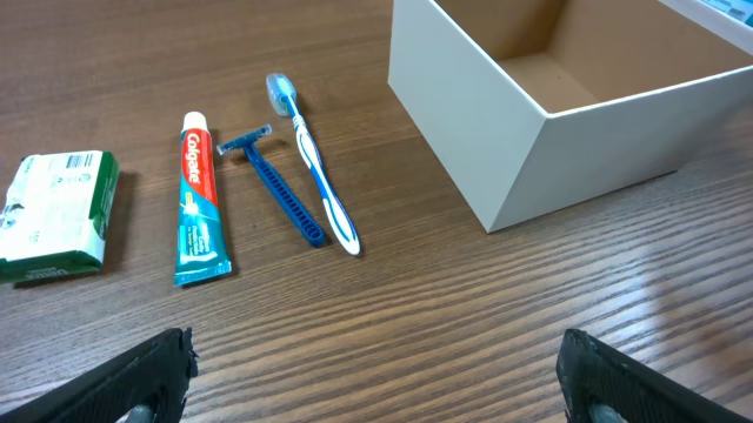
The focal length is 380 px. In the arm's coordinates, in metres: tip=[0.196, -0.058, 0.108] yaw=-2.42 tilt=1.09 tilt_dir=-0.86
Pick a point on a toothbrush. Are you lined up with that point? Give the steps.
Toothbrush: pixel (280, 88)
Spot straight below the gripper: (367, 420)
Gap right in the picture: about -0.079 m
Gap up in the picture: about 0.240 m
Picture right, in the arm's axes = (cos(yaw), sin(yaw)) = (cos(-2.42), sin(-2.42)) = (-0.751, -0.661)
Picture up, in the arm's axes = (-sin(yaw), cos(yaw)) = (0.661, -0.751)
Move = gap right * picture right + gap up * picture up = -0.079 * (-0.751, -0.661) + 0.240 * (0.661, -0.751) = (0.218, -0.128) m
Target = tip + move = (0.196, -0.058) + (0.218, -0.128) = (0.414, -0.186) m
Length of the move = sqrt(0.218^2 + (-0.128)^2) = 0.253 m
Lined up (within 0.02 m)? 0.253 >= 0.02, so no
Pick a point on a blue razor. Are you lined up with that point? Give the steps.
Blue razor: pixel (304, 222)
Spot straight below the gripper: (367, 420)
Gap right in the picture: about -0.045 m
Gap up in the picture: about 0.117 m
Picture right, in the arm's axes = (cos(yaw), sin(yaw)) = (cos(-2.42), sin(-2.42)) = (-0.751, -0.661)
Picture up, in the arm's axes = (-sin(yaw), cos(yaw)) = (0.661, -0.751)
Move = gap right * picture right + gap up * picture up = -0.045 * (-0.751, -0.661) + 0.117 * (0.661, -0.751) = (0.111, -0.058) m
Target = tip + move = (0.196, -0.058) + (0.111, -0.058) = (0.307, -0.116) m
Length of the move = sqrt(0.111^2 + (-0.058)^2) = 0.125 m
Lined up (within 0.02 m)? 0.125 >= 0.02, so no
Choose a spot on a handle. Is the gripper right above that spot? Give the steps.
Handle: pixel (341, 223)
Spot straight below the gripper: (367, 420)
Gap right in the picture: about -0.020 m
Gap up in the picture: about 0.115 m
Picture right, in the arm's axes = (cos(yaw), sin(yaw)) = (cos(-2.42), sin(-2.42)) = (-0.751, -0.661)
Picture up, in the arm's axes = (-sin(yaw), cos(yaw)) = (0.661, -0.751)
Move = gap right * picture right + gap up * picture up = -0.020 * (-0.751, -0.661) + 0.115 * (0.661, -0.751) = (0.091, -0.073) m
Target = tip + move = (0.196, -0.058) + (0.091, -0.073) = (0.287, -0.131) m
Length of the move = sqrt(0.091^2 + (-0.073)^2) = 0.117 m
Lined up (within 0.02 m)? 0.117 >= 0.02, so no
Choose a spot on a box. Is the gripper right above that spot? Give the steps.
Box: pixel (566, 94)
Spot straight below the gripper: (367, 420)
Gap right in the picture: about 0.181 m
Gap up in the picture: about 0.277 m
Picture right, in the arm's axes = (cos(yaw), sin(yaw)) = (cos(-2.42), sin(-2.42)) = (-0.751, -0.661)
Picture up, in the arm's axes = (-sin(yaw), cos(yaw)) = (0.661, -0.751)
Move = gap right * picture right + gap up * picture up = 0.181 * (-0.751, -0.661) + 0.277 * (0.661, -0.751) = (0.047, -0.328) m
Target = tip + move = (0.196, -0.058) + (0.047, -0.328) = (0.243, -0.386) m
Length of the move = sqrt(0.047^2 + (-0.328)^2) = 0.331 m
Lined up (within 0.02 m)? 0.331 >= 0.02, so no
